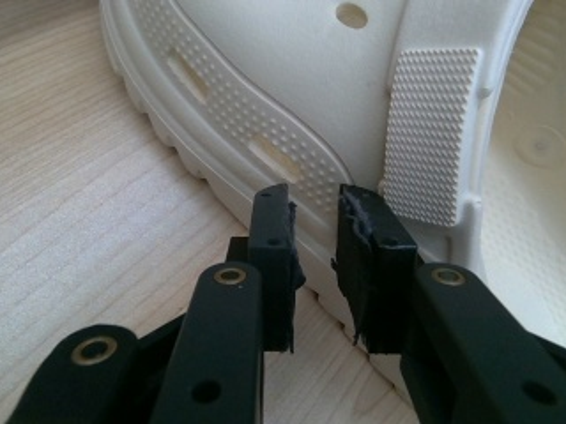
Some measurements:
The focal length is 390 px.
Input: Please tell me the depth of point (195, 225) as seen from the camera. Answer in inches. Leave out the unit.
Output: 5.5
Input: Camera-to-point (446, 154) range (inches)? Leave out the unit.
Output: 2.9
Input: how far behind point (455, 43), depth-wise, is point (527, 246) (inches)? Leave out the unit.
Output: 4.0
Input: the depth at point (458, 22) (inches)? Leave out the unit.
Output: 2.6
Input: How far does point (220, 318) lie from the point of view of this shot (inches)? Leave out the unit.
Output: 2.4
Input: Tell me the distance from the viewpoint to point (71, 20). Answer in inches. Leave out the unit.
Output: 5.7
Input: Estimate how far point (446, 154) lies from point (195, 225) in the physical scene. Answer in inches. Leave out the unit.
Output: 3.7
